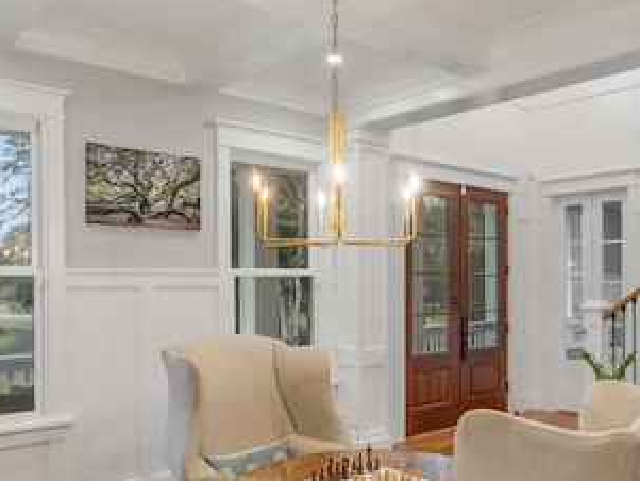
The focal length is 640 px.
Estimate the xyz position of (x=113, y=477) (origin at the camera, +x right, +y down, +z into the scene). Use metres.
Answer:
(-1.21, 1.42, 3.91)

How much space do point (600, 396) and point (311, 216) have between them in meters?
3.26

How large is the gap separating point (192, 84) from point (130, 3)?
31.5 inches

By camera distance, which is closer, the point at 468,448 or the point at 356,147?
the point at 468,448

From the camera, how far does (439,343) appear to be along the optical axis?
224 inches

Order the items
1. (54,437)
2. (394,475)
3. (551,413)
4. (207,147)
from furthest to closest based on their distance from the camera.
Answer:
(551,413) → (207,147) → (54,437) → (394,475)

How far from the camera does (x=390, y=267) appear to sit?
5.29 meters

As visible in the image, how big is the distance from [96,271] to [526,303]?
418 cm

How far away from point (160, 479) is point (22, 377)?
1026mm

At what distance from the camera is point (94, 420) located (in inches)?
152

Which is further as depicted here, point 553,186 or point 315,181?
point 553,186

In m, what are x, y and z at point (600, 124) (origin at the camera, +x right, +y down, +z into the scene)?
(2.65, -1.09, 5.87)

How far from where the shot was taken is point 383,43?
10.9ft

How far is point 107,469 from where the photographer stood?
3.89 m

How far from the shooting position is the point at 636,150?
18.2 feet

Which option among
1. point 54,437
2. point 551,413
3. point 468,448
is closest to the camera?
point 468,448

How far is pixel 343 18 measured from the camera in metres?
3.10

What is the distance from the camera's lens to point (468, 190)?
235 inches

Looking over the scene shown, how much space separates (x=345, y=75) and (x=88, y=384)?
250 centimetres

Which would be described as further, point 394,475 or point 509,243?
point 509,243

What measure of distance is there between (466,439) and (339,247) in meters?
3.48

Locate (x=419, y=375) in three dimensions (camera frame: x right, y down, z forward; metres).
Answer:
(0.88, 1.18, 5.50)

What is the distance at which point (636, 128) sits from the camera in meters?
5.58
